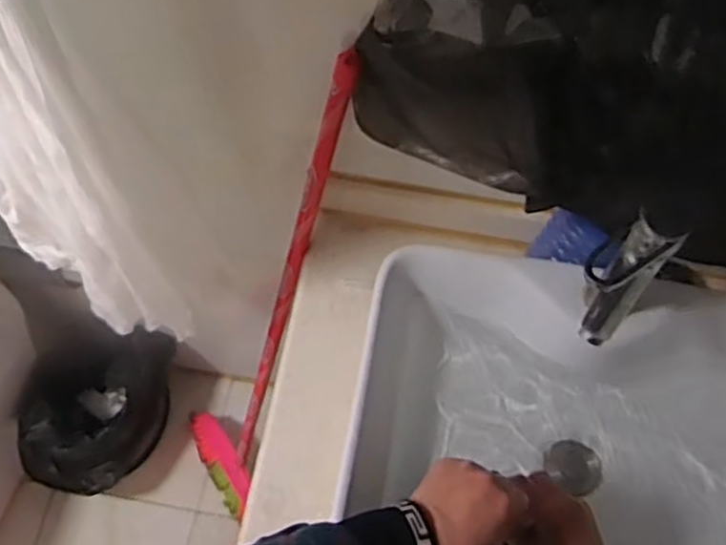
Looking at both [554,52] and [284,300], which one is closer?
[554,52]

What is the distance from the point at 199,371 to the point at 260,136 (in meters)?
0.625

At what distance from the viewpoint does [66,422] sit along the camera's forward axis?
47.74 inches

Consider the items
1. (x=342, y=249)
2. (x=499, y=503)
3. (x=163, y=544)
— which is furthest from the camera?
(x=163, y=544)

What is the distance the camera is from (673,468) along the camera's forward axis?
2.305 ft

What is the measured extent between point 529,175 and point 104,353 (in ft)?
2.982

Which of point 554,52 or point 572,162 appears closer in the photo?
point 554,52

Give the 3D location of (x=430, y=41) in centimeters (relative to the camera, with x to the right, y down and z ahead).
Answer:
(5.4, -18.2, 60.1)

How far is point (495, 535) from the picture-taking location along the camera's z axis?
0.498m

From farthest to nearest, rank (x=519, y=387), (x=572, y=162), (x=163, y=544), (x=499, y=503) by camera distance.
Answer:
(x=163, y=544) → (x=519, y=387) → (x=572, y=162) → (x=499, y=503)

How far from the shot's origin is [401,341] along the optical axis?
72.0 centimetres

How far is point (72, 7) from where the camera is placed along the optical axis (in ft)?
2.447

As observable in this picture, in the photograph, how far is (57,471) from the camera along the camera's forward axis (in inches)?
46.11

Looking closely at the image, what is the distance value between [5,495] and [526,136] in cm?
109.4

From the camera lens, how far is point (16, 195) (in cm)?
73.6

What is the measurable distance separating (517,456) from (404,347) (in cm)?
15.4

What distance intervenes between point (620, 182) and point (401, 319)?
0.779ft

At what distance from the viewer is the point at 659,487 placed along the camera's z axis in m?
0.701

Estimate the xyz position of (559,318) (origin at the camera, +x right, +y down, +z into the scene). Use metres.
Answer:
(0.196, 0.046, 0.729)

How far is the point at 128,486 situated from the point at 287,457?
0.668 m

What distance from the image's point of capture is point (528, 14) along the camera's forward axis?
0.553 m

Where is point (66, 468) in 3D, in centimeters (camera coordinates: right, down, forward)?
(-47.8, 31.7, 117.3)
